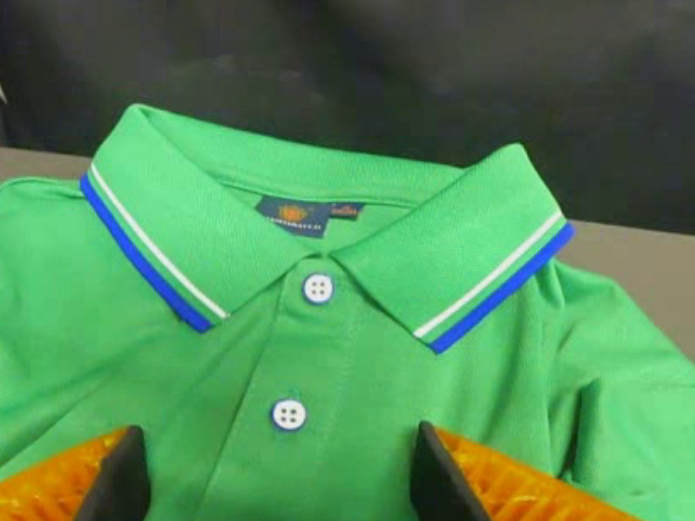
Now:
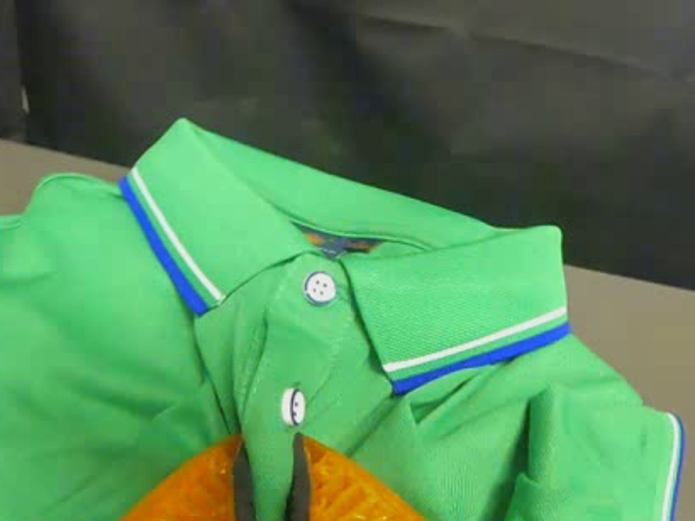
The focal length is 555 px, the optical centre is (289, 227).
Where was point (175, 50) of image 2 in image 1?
[142, 19]
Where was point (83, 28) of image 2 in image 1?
[46, 8]
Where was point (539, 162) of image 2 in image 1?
[527, 97]
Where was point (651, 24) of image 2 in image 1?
out of view
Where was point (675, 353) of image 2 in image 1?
[674, 304]
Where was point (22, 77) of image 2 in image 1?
out of view
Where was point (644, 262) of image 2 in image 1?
[645, 190]
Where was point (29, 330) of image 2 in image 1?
[8, 343]
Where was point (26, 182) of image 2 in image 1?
out of view
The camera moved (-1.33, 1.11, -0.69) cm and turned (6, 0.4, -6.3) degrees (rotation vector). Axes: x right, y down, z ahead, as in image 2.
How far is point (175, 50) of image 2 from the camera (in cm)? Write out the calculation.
In image 1: (142, 19)
Lens distortion: too large to triangulate
Depth by eye ≈ 68.1 cm
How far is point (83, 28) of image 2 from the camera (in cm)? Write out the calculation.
In image 1: (46, 8)
Lens distortion: too large to triangulate
Depth by eye ≈ 62.8 cm
